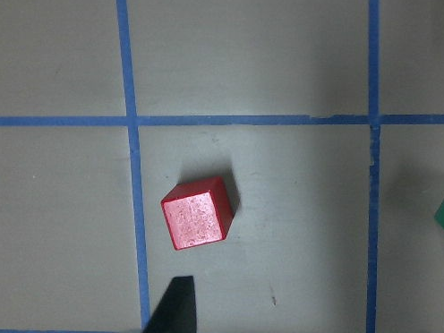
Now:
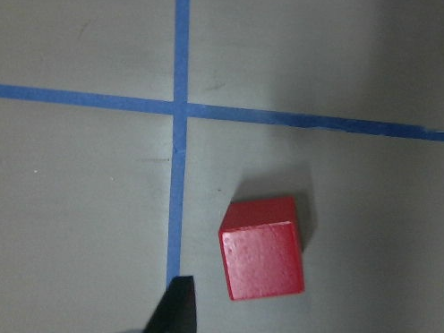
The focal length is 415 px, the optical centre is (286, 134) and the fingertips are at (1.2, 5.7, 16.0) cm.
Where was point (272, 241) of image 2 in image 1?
[199, 205]
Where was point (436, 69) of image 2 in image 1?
[311, 73]
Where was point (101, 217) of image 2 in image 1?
[84, 205]
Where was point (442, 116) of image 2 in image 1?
[321, 106]
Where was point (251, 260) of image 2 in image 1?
[185, 220]
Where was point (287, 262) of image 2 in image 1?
[212, 218]
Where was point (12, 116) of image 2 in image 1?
[13, 139]
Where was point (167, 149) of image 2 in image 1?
[126, 150]
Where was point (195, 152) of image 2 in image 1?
[146, 151]
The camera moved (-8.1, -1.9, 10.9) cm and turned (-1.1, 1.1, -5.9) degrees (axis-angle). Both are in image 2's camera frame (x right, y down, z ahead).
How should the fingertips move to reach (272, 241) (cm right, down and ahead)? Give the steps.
In image 1: (199, 205)
Lens distortion: small
With the camera's turn undone = (199, 205) rotated by (1.1, -1.1, 5.9) degrees = (184, 187)
Shift in x = 184 - 272 = -88 px
Pixels from centre = 184 - 286 = -102 px
Depth = (focal length × move right - pixels from centre × move ahead) / shift = (415 × (-8.1) - (-102) × 10.9) / (-88) = (-3361.5 - (-1111.8)) / (-88) = -2249.7 / (-88) = 25.6 cm
Right of the camera = (x - centre x) × depth / focal length = (272 - 286) × 25.6 / 415 = -0.9 cm
Down from the camera = (y - centre y) × depth / focal length = (241 - 134) × 25.6 / 415 = 6.6 cm
Offset = (right, down, depth) - fingertips = (-0.9, 6.6, 25.6) - (1.2, 5.7, 16.0) = (-2.1, 0.9, 9.6) cm
Between the fingers? no
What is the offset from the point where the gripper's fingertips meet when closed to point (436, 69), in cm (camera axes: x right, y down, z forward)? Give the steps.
In image 1: (311, 73)
Lens distortion: small
With the camera's turn undone = (311, 73) rotated by (1.1, -1.1, 5.9) degrees = (310, 67)
Shift in x = 310 - 436 = -126 px
Pixels from centre = 310 - 286 = 24 px
Depth = (focal length × move right - pixels from centre × move ahead) / shift = (415 × (-8.1) - 24 × 10.9) / (-126) = (-3361.5 - 261.6) / (-126) = -3623.1 / (-126) = 28.8 cm
Right of the camera = (x - centre x) × depth / focal length = (436 - 286) × 28.8 / 415 = 10.4 cm
Down from the camera = (y - centre y) × depth / focal length = (69 - 134) × 28.8 / 415 = -4.5 cm
Offset = (right, down, depth) - fingertips = (10.4, -4.5, 28.8) - (1.2, 5.7, 16.0) = (9.2, -10.2, 12.8) cm
Between the fingers? no
